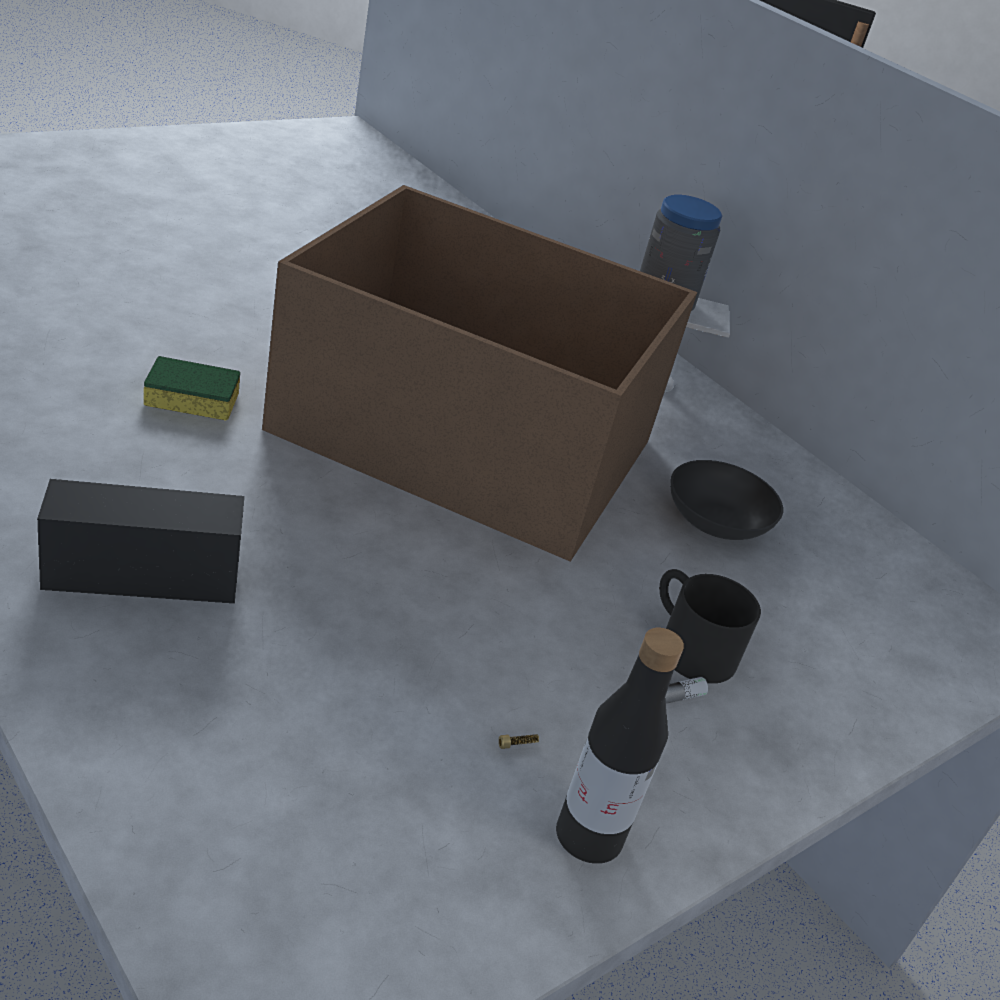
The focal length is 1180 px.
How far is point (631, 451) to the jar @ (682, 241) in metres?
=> 0.29 metres
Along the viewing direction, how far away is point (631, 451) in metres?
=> 1.43 metres
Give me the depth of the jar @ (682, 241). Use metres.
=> 1.52 metres
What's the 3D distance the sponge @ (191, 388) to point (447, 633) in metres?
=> 0.45 metres
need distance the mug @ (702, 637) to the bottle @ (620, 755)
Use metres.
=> 0.28 metres
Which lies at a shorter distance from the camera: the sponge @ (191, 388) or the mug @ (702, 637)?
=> the mug
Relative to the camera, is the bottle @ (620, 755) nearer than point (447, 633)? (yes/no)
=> yes
